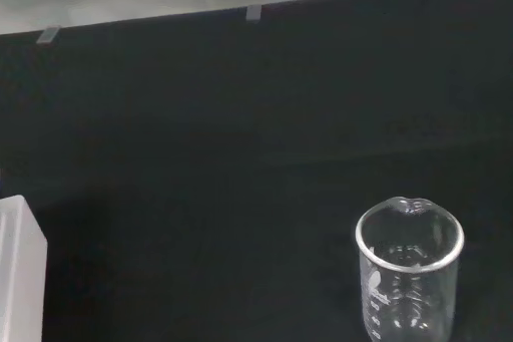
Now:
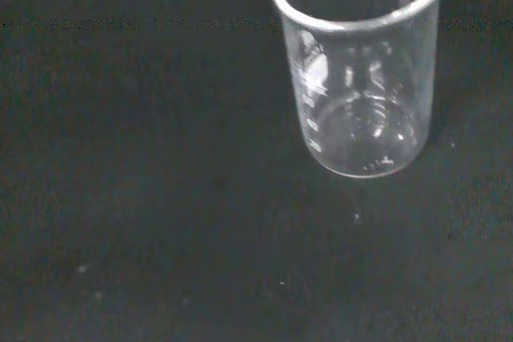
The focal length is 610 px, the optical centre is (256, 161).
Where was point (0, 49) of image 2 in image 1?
[129, 236]
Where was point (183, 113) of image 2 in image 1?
[273, 299]
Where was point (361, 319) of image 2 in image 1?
out of view
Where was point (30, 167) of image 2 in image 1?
[162, 334]
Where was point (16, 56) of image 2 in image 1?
[142, 243]
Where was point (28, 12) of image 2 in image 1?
[148, 208]
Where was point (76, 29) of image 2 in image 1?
[186, 225]
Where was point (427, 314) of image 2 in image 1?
out of view
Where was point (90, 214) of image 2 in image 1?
out of view
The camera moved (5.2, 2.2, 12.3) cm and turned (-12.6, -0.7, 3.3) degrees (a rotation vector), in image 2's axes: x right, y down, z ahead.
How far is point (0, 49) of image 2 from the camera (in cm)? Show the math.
Same point in image 1: (129, 236)
Lens distortion: small
Without the rotation = (129, 236) rotated by (12.6, 0.7, -3.3) degrees = (138, 108)
Shift in x = 138 - 0 = 138 px
Pixels from centre = 138 - 256 = -118 px
Depth = (focal length * move right - pixels from centre * move ahead) / shift = (610 * 5.2 - (-118) * 12.3) / 138 = (3172 - (-1451.4)) / 138 = 4623.4 / 138 = 33.5 cm
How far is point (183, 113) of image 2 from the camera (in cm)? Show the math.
Same point in image 1: (273, 299)
Lens distortion: small
Without the rotation = (273, 299) rotated by (12.6, 0.7, -3.3) degrees = (284, 161)
Shift in x = 284 - 183 = 101 px
Pixels from centre = 284 - 256 = 28 px
Depth = (focal length * move right - pixels from centre * move ahead) / shift = (610 * 5.2 - 28 * 12.3) / 101 = (3172 - 344.4) / 101 = 2827.6 / 101 = 28.0 cm
